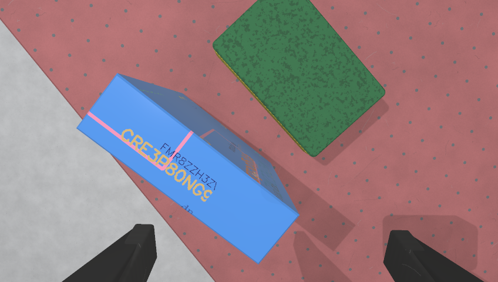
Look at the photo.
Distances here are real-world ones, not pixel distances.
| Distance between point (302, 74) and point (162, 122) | 125 mm |
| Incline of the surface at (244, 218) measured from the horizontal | 0° |
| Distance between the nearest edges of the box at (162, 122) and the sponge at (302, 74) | 27 mm |
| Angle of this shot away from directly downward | 6° |
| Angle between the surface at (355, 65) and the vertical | 90° |
